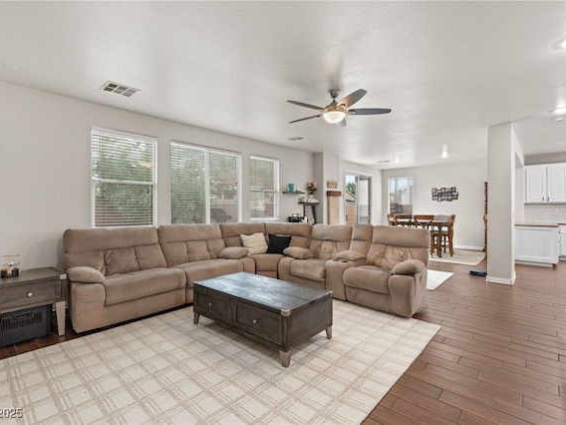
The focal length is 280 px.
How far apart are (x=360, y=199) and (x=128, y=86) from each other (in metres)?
7.97

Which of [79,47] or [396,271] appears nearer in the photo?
[79,47]

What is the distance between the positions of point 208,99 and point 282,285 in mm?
2595

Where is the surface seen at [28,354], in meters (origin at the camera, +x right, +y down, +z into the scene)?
(-2.32, 1.29, 2.60)

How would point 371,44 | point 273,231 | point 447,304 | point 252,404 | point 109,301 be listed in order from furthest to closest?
1. point 273,231
2. point 447,304
3. point 109,301
4. point 371,44
5. point 252,404

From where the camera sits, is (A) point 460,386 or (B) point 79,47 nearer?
(A) point 460,386

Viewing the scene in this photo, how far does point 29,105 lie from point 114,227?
1.75 meters

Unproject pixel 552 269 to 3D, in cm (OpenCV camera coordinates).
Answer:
(559, 119, 585)

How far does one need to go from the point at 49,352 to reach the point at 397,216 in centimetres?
737

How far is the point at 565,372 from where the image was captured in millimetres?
2267

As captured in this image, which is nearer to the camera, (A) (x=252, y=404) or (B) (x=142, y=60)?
(A) (x=252, y=404)

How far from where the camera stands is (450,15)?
209 centimetres

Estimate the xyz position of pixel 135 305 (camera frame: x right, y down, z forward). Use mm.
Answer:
(-1723, 1084, 3320)

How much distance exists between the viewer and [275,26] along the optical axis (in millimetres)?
2236

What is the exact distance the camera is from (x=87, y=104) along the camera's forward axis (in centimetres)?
389

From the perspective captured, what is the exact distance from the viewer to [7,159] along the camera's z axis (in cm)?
330

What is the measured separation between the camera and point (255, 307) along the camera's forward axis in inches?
102

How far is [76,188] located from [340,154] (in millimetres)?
5880

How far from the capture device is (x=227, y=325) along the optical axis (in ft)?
9.26

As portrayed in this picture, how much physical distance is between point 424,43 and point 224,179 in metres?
4.02

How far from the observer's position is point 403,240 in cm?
403

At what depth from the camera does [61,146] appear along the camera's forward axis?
3.68m

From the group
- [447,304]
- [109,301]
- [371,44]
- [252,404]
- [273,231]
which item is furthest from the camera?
[273,231]
